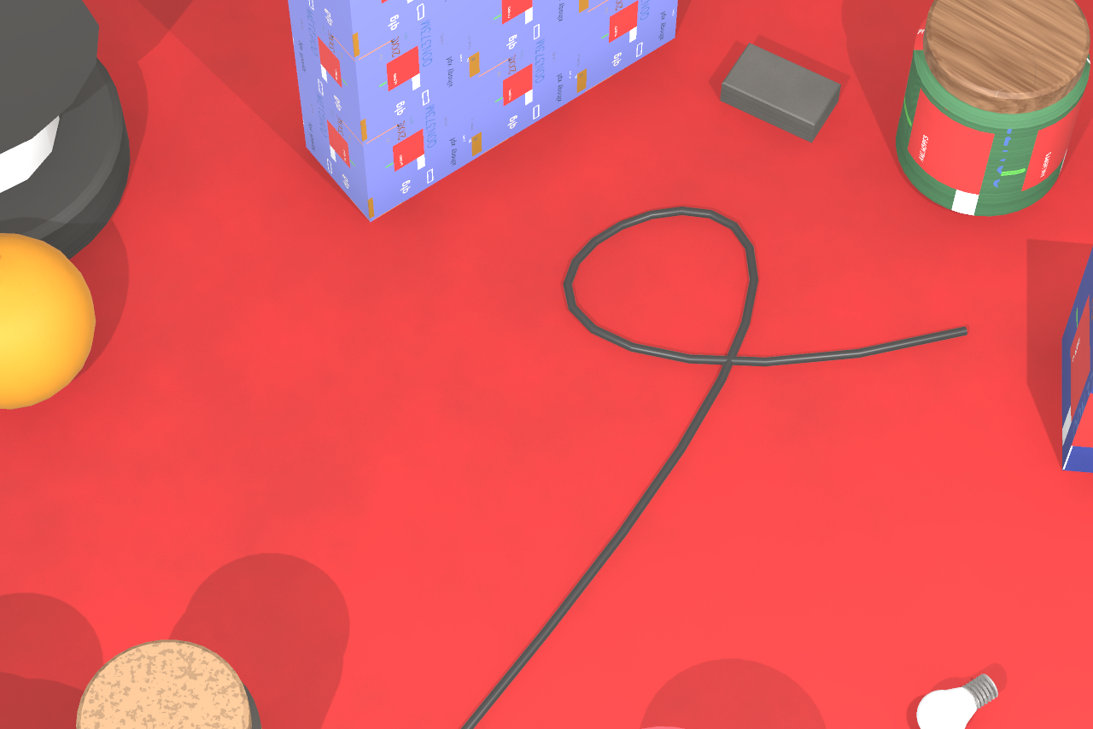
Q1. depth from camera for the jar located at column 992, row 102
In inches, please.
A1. 46.8 inches.

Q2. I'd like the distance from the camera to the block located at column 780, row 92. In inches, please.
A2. 50.5 inches.

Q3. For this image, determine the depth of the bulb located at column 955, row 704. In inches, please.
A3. 44.0 inches.

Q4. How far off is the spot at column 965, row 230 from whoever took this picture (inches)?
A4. 49.7 inches.

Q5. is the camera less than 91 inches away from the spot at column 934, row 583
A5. Yes.

